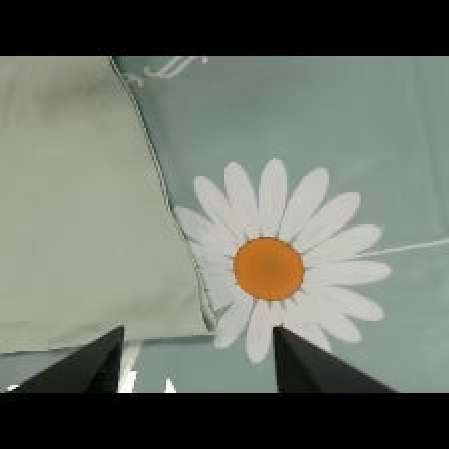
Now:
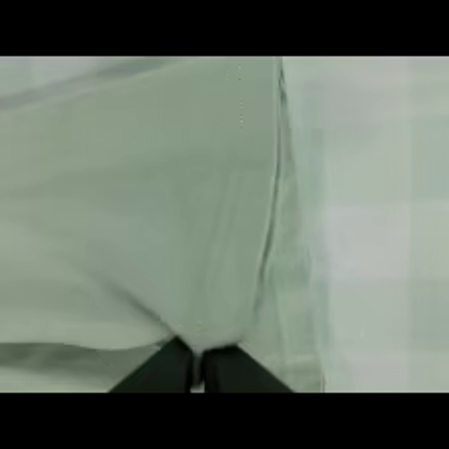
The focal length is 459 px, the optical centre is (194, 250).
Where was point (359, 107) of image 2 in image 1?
out of view
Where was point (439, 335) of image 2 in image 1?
out of view
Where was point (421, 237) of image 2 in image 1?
out of view
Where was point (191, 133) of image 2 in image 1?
out of view
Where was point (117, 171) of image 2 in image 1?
out of view
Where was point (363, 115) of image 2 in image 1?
out of view
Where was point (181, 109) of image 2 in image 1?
out of view
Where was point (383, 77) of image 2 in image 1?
out of view
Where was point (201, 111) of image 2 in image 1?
out of view
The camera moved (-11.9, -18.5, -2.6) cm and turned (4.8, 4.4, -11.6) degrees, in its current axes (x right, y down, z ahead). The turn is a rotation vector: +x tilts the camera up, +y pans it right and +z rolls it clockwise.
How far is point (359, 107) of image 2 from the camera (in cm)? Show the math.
In image 1: out of view, so can't triangulate
Depth ≈ 22.5 cm
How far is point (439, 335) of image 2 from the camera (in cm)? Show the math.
In image 1: out of view, so can't triangulate
Depth ≈ 24.2 cm
